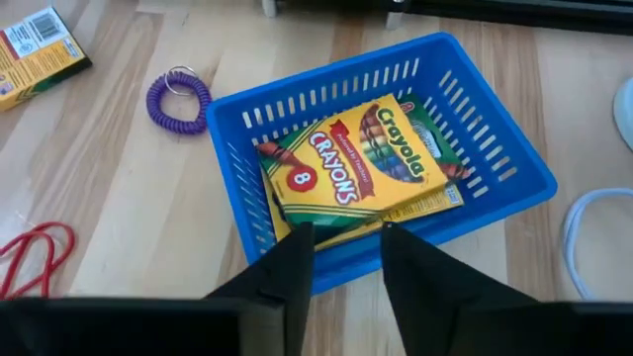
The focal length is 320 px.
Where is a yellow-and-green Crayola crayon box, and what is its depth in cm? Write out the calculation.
Position in the image: (352, 164)
Edges: (279, 198), (418, 138)
Size in pixels = sqrt((418 - 279)**2 + (198 - 138)**2) = 151 px
Actual size ~ 9.4 cm
Distance = focal length * actual size / size in pixels = 320 * 9.4 / 151 = 19.9 cm
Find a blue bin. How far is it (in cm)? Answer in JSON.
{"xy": [425, 65], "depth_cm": 20.5}
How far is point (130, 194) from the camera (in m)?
0.217
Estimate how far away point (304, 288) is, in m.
0.079
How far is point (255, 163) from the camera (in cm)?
20.4
